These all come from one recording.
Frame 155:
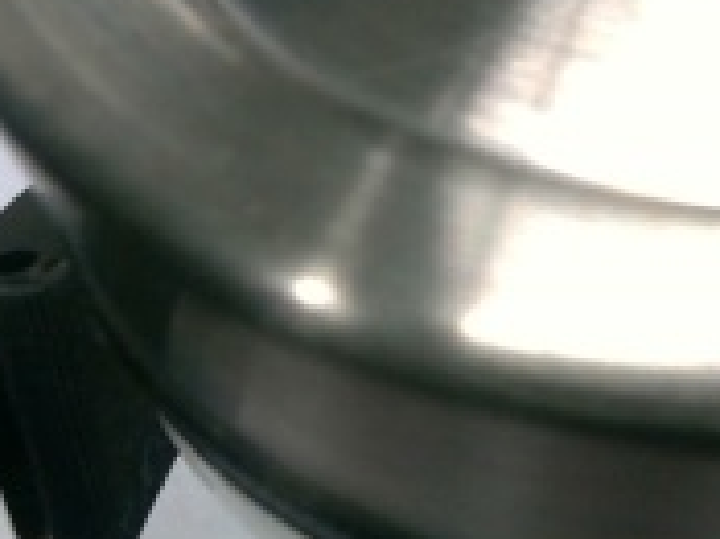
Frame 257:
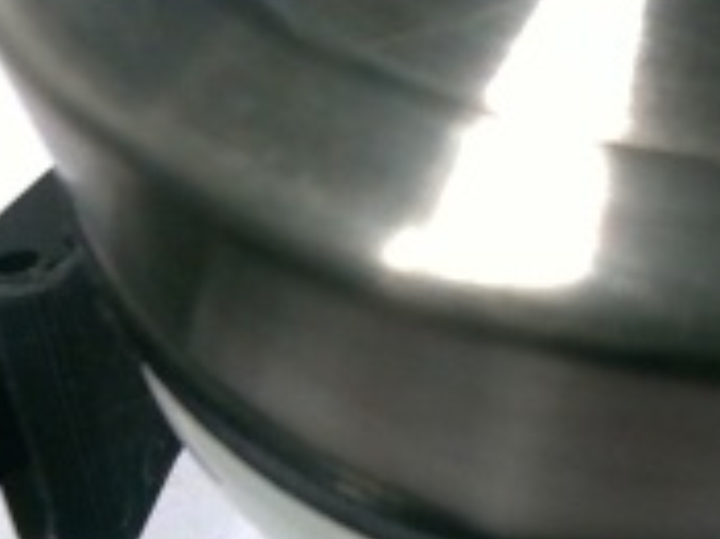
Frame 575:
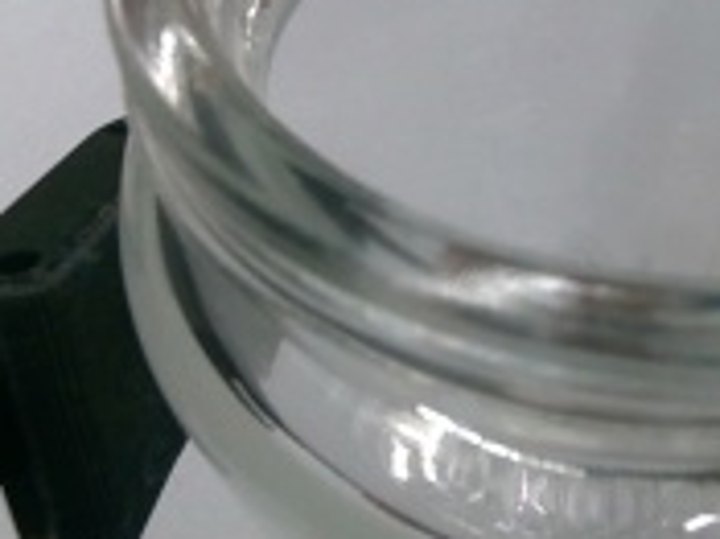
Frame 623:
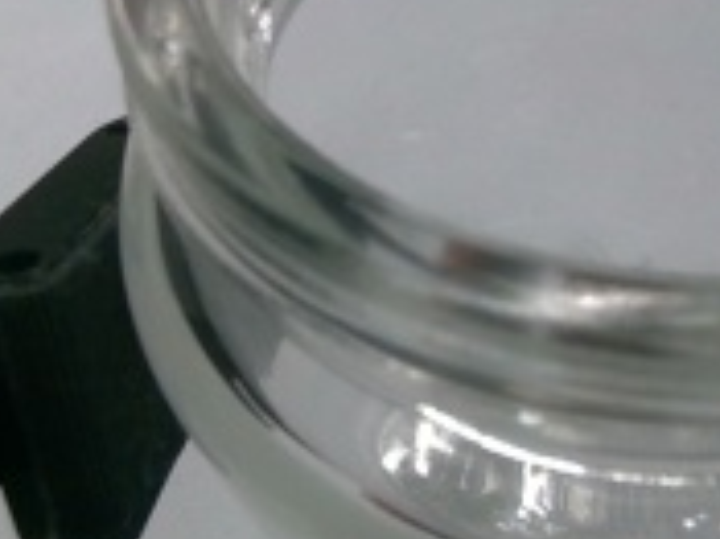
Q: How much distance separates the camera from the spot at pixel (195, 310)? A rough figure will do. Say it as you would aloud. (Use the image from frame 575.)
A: Eighty-five millimetres
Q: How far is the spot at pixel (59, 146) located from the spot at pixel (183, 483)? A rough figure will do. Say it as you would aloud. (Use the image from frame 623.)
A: Ninety-seven millimetres
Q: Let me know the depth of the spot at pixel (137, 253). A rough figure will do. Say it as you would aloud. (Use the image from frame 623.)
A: Eighty-five millimetres
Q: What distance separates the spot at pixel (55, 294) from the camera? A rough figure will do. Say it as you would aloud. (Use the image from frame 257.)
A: Eighty millimetres
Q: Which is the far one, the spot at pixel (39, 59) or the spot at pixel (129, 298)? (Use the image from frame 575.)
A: The spot at pixel (39, 59)
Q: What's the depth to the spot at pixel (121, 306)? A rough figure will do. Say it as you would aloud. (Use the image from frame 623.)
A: Eighty-six millimetres
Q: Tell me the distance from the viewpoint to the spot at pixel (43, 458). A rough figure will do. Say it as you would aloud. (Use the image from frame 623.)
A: Eighty-two millimetres
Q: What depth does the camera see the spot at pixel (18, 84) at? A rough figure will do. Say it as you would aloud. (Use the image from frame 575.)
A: Three hundred thirty-four millimetres
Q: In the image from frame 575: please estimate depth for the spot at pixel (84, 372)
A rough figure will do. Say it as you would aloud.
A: Eighty-three millimetres
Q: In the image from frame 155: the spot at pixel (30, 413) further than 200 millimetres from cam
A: Nope
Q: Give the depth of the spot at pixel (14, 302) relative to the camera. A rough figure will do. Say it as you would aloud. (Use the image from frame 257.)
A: Seventy-nine millimetres
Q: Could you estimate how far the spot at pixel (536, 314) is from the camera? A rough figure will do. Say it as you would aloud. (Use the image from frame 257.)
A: Fifty-one millimetres
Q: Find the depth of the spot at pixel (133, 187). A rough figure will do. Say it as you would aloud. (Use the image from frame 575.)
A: Ninety-one millimetres
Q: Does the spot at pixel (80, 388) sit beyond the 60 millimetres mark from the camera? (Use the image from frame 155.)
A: Yep
